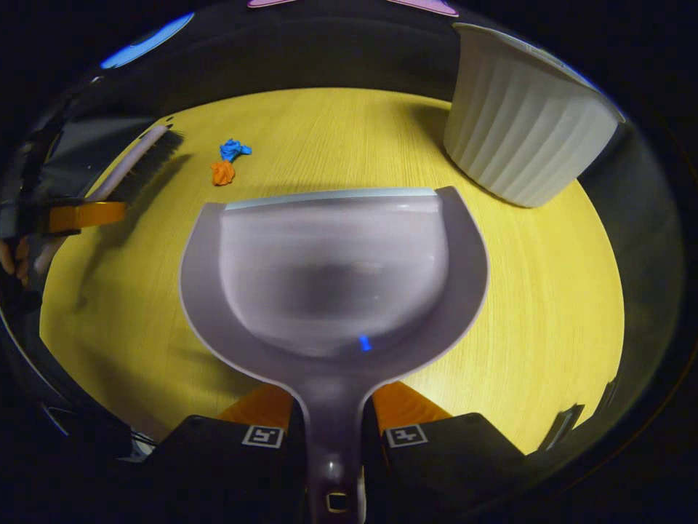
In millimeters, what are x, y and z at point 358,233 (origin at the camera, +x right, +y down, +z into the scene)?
(7, -25, 176)

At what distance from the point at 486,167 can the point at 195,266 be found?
30.8cm

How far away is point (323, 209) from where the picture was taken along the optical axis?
175 millimetres

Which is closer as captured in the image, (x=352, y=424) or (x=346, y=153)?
(x=352, y=424)

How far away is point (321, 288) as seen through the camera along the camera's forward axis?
0.166m

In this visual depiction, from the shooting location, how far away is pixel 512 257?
20.6cm

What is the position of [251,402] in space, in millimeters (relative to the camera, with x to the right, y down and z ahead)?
(-47, 79, 88)

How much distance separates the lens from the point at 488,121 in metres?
0.164

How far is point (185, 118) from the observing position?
1.092ft

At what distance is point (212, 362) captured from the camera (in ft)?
0.503

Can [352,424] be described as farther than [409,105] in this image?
No

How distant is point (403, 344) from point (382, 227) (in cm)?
9.8

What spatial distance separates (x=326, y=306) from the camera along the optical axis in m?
0.162

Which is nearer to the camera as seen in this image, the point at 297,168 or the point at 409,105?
the point at 297,168

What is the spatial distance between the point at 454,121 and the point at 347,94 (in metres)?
0.246

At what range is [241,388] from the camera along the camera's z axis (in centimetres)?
14.6

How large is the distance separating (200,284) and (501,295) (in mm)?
257

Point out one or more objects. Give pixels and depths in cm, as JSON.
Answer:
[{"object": "dustpan", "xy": [334, 276], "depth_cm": 16.9}]
